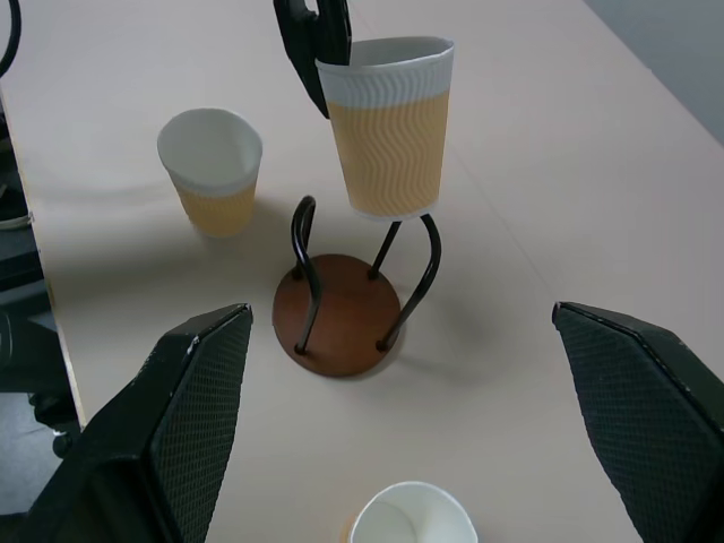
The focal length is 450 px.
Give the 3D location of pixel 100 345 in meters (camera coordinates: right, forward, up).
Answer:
(-0.181, 0.315, -0.053)

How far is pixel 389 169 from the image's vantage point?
9.22 inches

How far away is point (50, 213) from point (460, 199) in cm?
36.1

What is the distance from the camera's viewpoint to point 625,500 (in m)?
0.078

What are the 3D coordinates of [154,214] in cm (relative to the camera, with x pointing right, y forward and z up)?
(-16.8, 37.1, 4.8)

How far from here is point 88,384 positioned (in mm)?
302

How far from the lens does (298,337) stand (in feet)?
1.112

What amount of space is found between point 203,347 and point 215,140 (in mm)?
298

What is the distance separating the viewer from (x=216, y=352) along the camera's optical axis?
0.264 ft

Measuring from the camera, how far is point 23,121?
0.386m

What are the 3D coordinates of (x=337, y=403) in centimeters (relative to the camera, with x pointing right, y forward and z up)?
(-1.3, 33.1, -9.8)

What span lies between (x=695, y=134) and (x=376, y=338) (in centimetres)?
56.0

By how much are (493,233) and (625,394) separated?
1.226 ft

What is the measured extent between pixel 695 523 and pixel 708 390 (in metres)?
0.019

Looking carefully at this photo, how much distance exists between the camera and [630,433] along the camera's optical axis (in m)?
0.075

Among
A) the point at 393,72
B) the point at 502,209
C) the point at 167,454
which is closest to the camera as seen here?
the point at 167,454

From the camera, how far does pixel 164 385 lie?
0.066 meters

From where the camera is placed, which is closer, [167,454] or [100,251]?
[167,454]

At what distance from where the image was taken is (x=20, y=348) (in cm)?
54.5

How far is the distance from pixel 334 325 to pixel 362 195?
134 mm

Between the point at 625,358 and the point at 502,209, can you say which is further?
the point at 502,209

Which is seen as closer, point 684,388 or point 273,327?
point 684,388

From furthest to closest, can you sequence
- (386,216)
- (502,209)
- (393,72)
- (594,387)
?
(502,209), (386,216), (393,72), (594,387)
